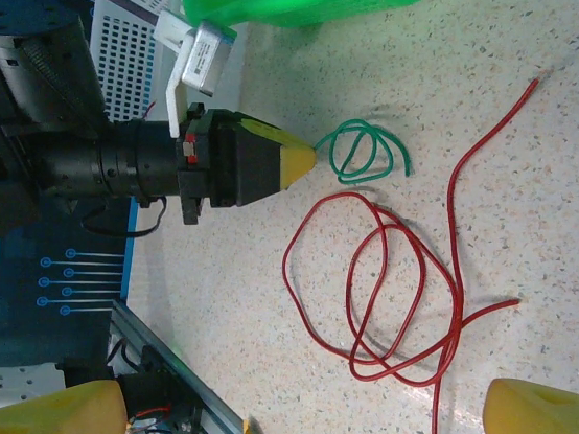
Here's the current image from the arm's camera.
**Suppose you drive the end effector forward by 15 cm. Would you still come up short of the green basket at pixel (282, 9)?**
yes

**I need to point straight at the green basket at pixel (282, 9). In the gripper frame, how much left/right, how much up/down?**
Move 0.012 m to the left and 0.094 m up.

